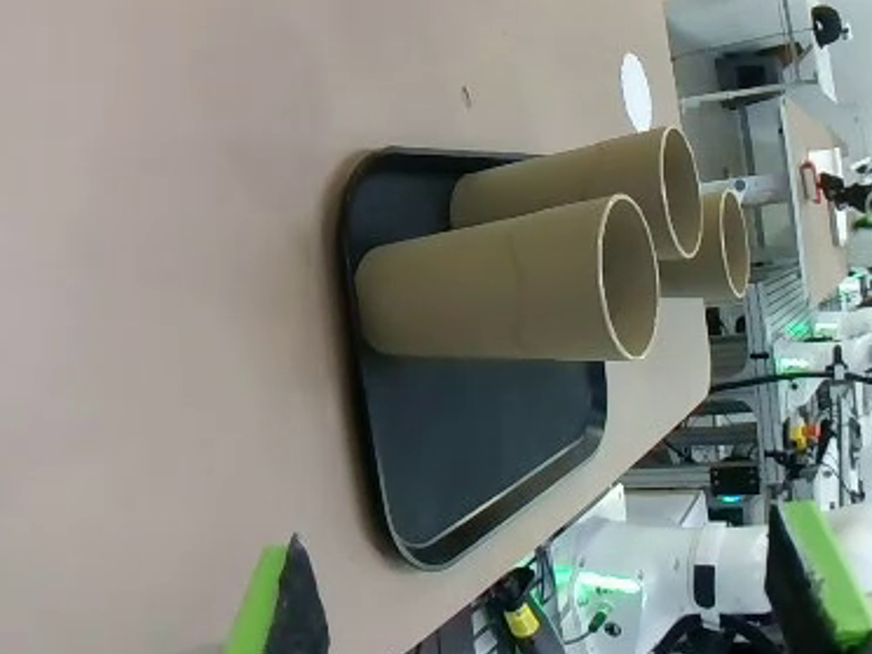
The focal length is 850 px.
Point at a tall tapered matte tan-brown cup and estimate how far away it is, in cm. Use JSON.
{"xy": [556, 284], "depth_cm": 40.9}
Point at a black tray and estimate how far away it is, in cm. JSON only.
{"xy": [467, 437], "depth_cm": 57.0}
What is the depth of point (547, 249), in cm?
41.6
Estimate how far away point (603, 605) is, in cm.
96.5
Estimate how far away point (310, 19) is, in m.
0.471
